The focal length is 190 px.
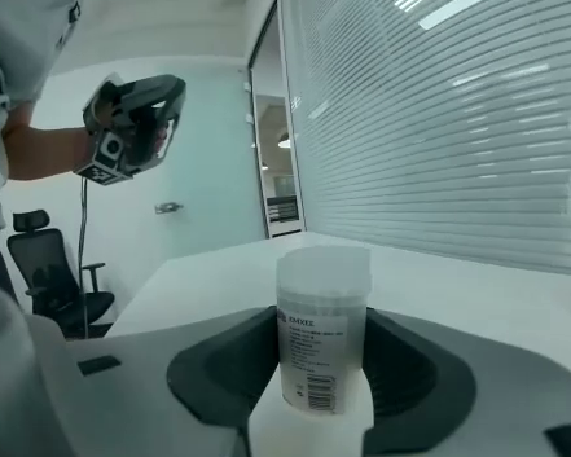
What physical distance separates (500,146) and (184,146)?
1924 millimetres

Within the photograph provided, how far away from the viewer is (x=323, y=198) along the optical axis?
774 millimetres

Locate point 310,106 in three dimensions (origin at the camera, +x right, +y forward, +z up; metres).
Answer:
(0.090, 0.730, 0.518)

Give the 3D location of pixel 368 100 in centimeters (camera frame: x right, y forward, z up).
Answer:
(22.7, 44.9, 36.7)

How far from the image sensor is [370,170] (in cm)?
50.5

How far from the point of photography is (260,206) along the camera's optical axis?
1800mm

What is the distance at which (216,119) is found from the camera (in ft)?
5.25

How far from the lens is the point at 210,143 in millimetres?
1609

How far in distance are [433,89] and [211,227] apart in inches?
67.84

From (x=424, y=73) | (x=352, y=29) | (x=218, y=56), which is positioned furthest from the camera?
(x=218, y=56)

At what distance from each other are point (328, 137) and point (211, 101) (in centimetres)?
148.3

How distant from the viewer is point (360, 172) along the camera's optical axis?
547 millimetres

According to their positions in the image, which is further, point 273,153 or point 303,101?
point 273,153

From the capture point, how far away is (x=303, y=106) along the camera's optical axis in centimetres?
77.8

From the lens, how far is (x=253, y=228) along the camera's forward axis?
1.80 m

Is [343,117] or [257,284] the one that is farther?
[343,117]

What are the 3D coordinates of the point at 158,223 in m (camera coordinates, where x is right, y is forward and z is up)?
(-1.061, 1.542, 0.023)

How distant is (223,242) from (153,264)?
63.1 cm

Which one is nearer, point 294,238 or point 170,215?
point 294,238

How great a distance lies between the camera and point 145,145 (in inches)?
9.09

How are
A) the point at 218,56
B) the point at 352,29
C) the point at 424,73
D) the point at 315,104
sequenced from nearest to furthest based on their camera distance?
the point at 424,73 < the point at 352,29 < the point at 315,104 < the point at 218,56

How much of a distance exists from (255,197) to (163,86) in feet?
5.24

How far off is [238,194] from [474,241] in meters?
1.69
